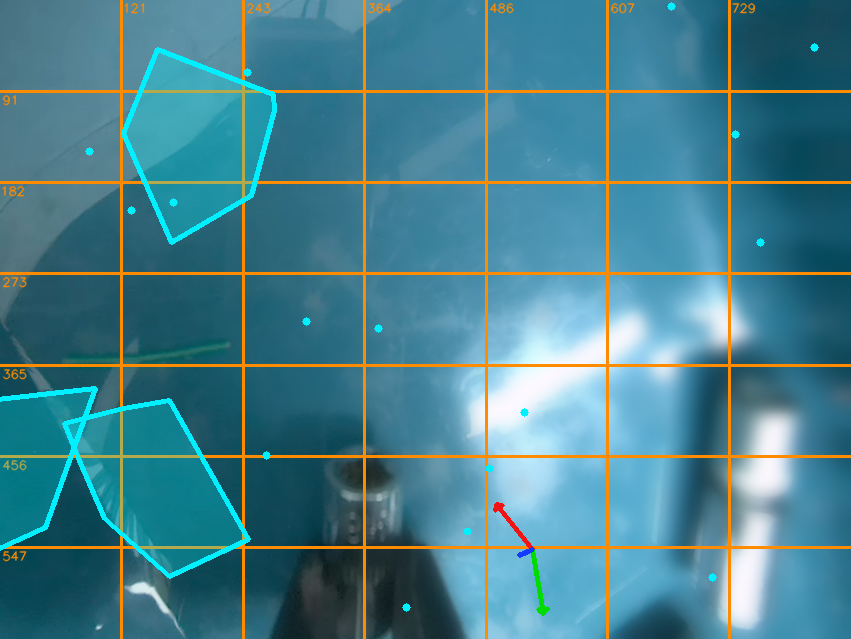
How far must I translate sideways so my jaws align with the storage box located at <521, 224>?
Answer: Right: 2.4 centimeters
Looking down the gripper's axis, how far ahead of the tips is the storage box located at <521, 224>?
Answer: Approx. 1.7 centimeters
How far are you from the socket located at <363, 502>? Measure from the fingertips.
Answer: Approx. 2.0 centimeters
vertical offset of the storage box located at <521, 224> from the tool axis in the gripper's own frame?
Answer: Up: 5.0 centimeters
